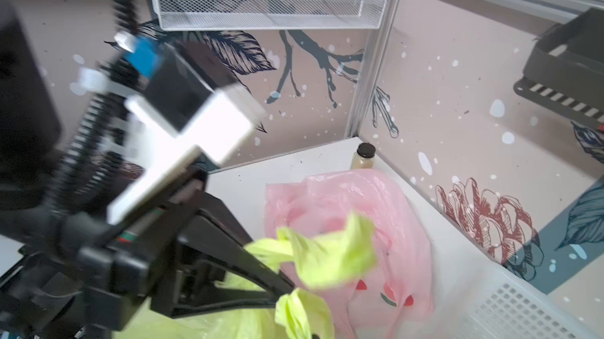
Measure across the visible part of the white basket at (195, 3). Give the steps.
Physical span ≈ 45.3 cm
Edges: (153, 1), (383, 11)
Span in pixels = √((383 - 153)² + (11 - 1)²) = 230 px
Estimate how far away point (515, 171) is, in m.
0.545
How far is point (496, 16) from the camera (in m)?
0.501
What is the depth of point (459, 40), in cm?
56.8
